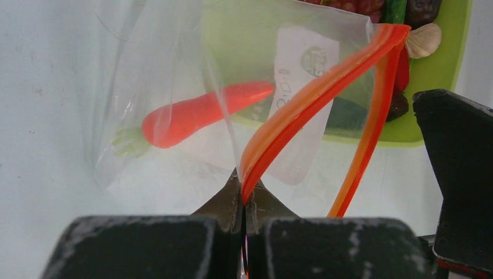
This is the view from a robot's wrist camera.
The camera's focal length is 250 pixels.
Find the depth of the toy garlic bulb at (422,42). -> About 35.9 cm
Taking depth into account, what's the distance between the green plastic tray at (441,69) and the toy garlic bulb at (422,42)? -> About 5.0 cm
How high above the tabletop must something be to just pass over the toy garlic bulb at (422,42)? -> About 5.9 cm
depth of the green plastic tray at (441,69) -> About 36.4 cm
